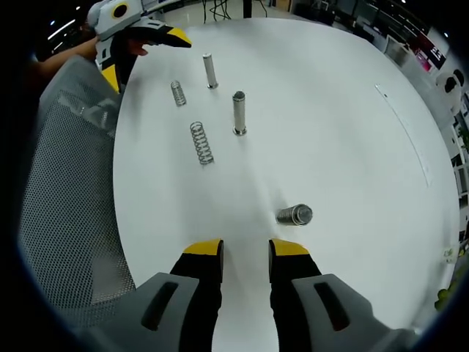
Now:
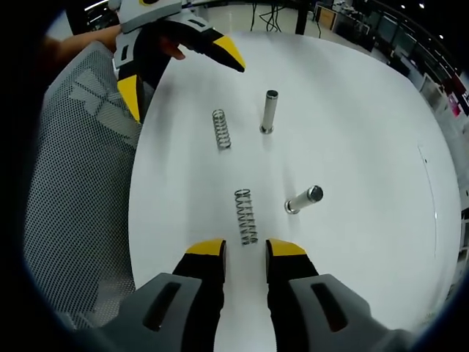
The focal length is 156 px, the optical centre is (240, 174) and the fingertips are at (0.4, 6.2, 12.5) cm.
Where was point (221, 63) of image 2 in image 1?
[173, 46]
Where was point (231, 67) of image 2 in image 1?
[181, 46]
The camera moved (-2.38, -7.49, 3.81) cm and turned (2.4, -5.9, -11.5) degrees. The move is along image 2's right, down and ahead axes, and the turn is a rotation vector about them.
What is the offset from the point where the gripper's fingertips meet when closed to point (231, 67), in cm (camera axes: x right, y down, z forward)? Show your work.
Same point in image 1: (181, 46)
Lens distortion: too large to triangulate
Depth by eye ≈ 13.4 cm
Right of the camera ≈ -0.9 cm
Down from the camera ≈ -11.1 cm
From the fingertips = (right, down, depth) - fingertips = (-0.9, -11.1, 13.4) - (0.4, 6.2, 12.5) = (-1.3, -17.3, 0.9) cm
Would closing now pinch that exact spot? no
